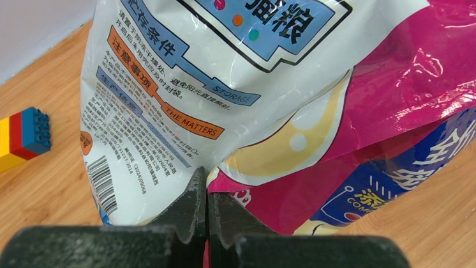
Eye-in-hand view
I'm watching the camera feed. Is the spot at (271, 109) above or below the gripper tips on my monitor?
Above.

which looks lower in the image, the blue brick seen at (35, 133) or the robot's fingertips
The robot's fingertips.

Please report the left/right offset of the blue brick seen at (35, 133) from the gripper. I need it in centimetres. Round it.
Left 25 cm.

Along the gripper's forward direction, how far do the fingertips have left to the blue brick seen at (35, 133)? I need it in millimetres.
Around 171 mm.

